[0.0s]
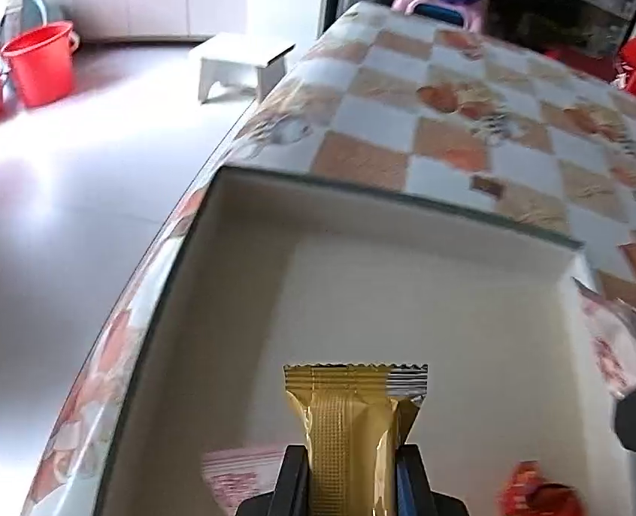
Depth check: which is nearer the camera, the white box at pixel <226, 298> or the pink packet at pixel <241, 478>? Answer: The pink packet
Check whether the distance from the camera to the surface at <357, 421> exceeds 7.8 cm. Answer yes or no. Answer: Yes
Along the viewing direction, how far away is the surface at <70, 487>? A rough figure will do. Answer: 15 cm
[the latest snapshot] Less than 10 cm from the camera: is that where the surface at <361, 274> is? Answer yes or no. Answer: No
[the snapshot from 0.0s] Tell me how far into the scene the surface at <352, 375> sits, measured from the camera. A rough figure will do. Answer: 12 cm
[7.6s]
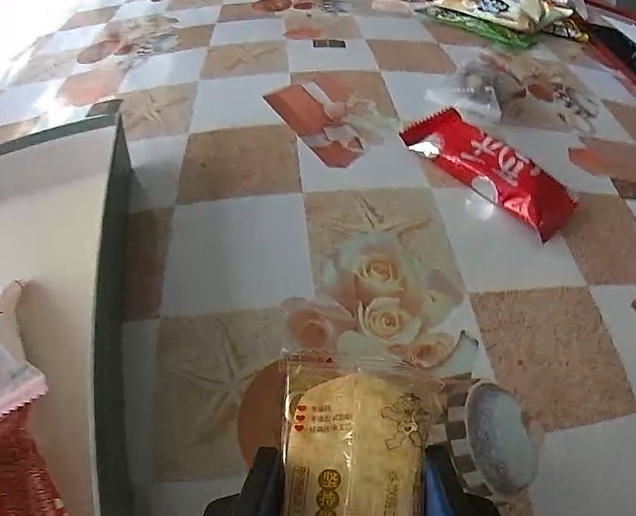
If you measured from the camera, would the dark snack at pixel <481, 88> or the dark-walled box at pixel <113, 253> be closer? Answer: The dark-walled box
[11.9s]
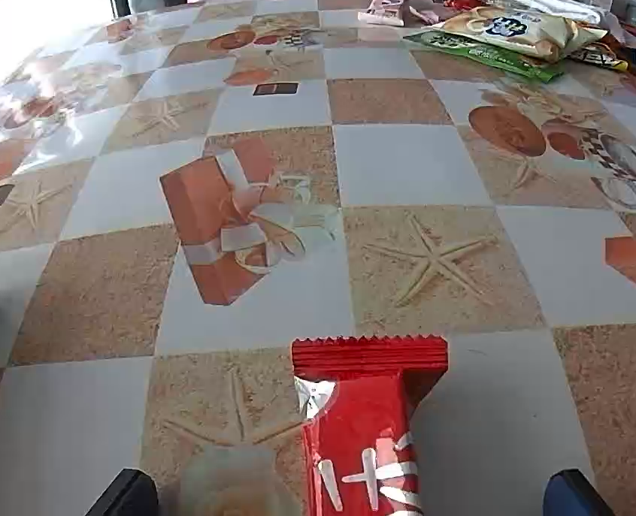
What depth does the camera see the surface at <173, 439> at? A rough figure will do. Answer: 12 cm
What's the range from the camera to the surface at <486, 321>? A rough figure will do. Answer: 14 cm
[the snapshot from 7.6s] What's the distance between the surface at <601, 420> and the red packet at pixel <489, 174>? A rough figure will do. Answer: 13 cm
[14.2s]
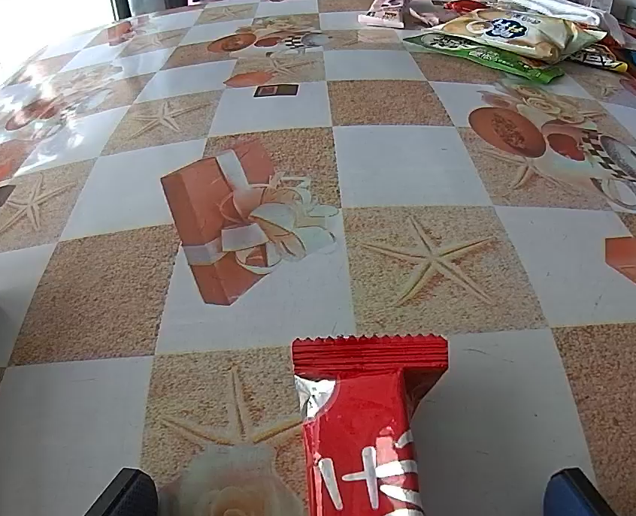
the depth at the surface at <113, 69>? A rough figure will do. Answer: 34 cm
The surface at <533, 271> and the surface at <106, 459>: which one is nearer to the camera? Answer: The surface at <106, 459>
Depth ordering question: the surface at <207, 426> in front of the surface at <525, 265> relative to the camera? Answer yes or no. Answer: Yes
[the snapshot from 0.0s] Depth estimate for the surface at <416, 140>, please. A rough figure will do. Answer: 35 cm
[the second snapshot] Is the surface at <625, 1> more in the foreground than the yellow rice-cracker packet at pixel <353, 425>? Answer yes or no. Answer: No
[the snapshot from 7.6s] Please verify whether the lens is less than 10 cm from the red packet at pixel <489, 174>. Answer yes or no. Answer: No
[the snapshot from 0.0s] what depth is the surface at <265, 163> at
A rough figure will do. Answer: 30 cm
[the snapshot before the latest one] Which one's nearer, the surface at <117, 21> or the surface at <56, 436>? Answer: The surface at <56, 436>
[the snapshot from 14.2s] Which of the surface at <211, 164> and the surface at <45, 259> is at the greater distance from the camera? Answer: The surface at <211, 164>
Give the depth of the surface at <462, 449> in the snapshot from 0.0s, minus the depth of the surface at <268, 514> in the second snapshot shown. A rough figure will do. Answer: 9 cm
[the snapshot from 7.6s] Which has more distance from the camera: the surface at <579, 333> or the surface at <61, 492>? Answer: The surface at <579, 333>
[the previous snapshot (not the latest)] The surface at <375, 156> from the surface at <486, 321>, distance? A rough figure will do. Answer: 10 cm
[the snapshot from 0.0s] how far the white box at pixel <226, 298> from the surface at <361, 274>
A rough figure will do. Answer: 7 cm
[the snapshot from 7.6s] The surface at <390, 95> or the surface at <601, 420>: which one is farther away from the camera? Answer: The surface at <390, 95>
